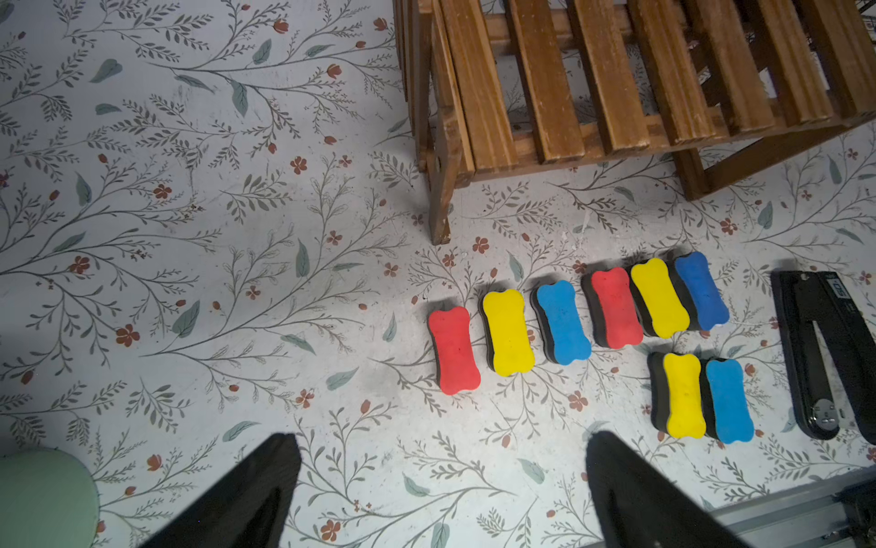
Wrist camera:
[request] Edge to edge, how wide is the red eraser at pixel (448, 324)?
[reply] about 3.2 cm
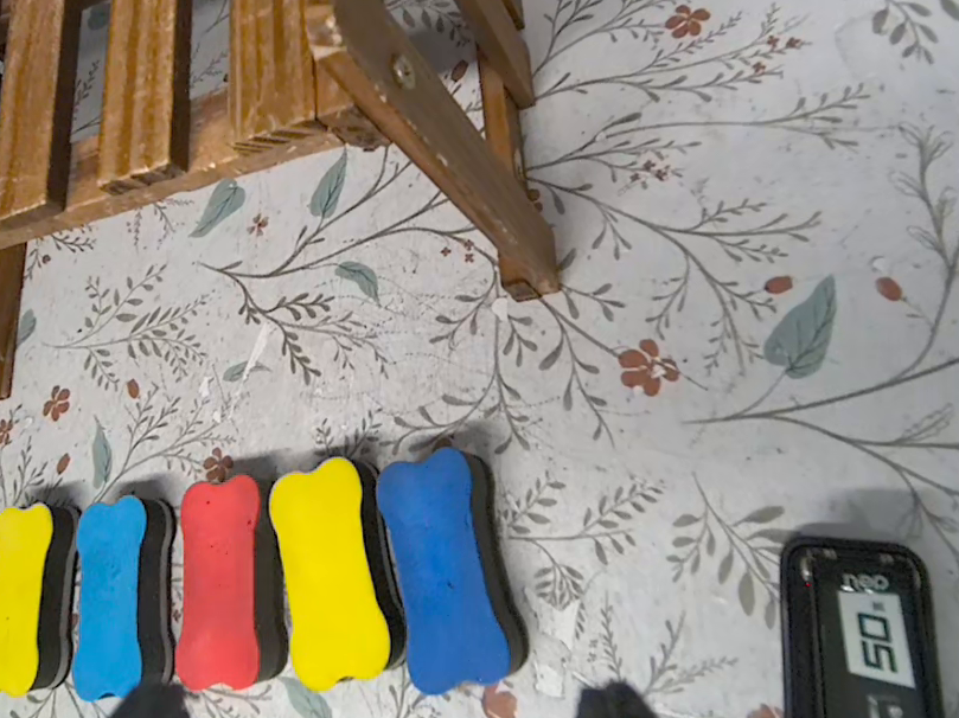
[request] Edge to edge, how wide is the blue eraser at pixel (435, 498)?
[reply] about 3.6 cm
